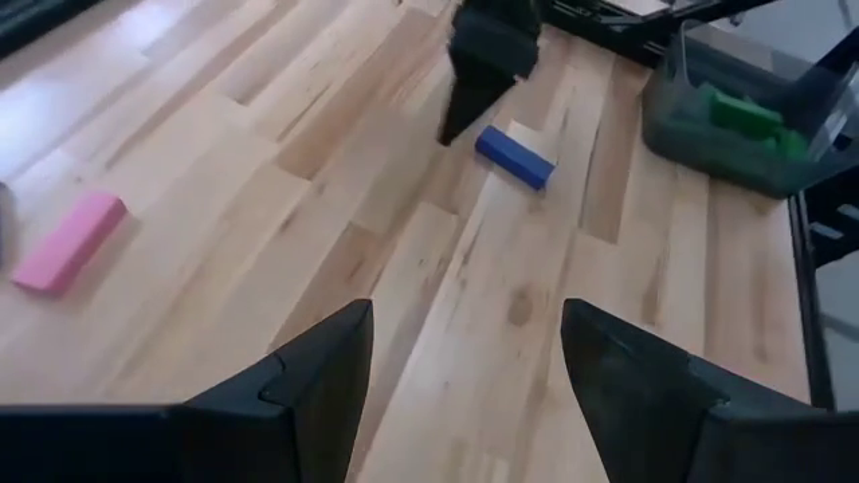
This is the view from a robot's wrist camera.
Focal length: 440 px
Do we move right or left to line up with the pink block at pixel (x=46, y=273)? Return JSON.
=> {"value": "left"}
Do we move right or left to line up with the blue block at pixel (x=497, y=146)? Return JSON.
=> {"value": "right"}
I need the approach-axis distance from the fingertips to the pink block at pixel (x=46, y=273). (in centimeters) Return JSON.
=> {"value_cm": 15.0}
How far ahead along the tool axis is the blue block at pixel (x=497, y=146) from the TCP? (in centimeters) Return JSON.
=> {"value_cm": 32.1}
